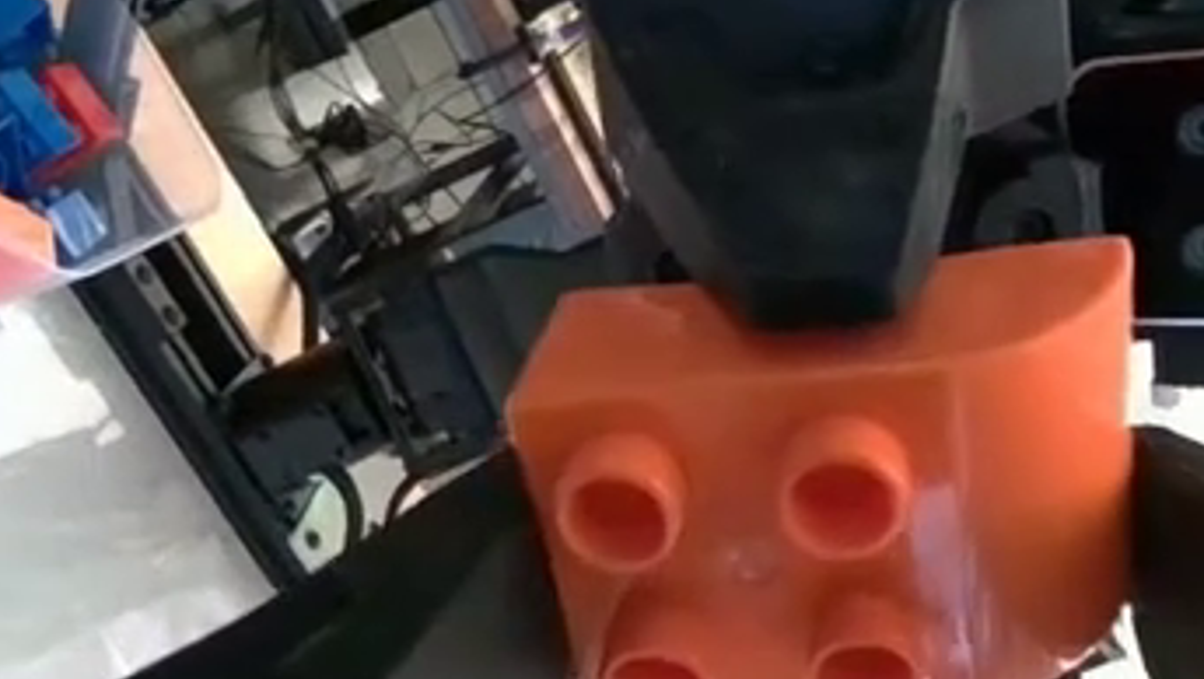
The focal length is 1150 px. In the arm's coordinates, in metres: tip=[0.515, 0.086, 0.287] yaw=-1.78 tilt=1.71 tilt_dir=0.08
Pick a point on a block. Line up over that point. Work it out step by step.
Block: at (827, 516)
Where the gripper would land: below the picture
Offset right in the picture: about -0.003 m
Offset up in the picture: about -0.021 m (measured in the arm's xy plane; from this camera angle, the point appears above the landing spot)
Picture right, in the arm's axes = (cos(yaw), sin(yaw)) = (cos(-1.78), sin(-1.78)) = (-0.208, -0.978)
Picture up, in the arm's axes = (-sin(yaw), cos(yaw)) = (0.978, -0.208)
Move = offset right * picture right + offset up * picture up = -0.003 * (-0.208, -0.978) + (-0.021) * (0.978, -0.208) = (-0.020, 0.007) m
Target = tip + move = (0.515, 0.086) + (-0.020, 0.007) = (0.495, 0.093) m
Length of the move = sqrt((-0.020)^2 + 0.007^2) = 0.021 m
Lined up already (within 0.02 m)? 0.021 >= 0.02, so no
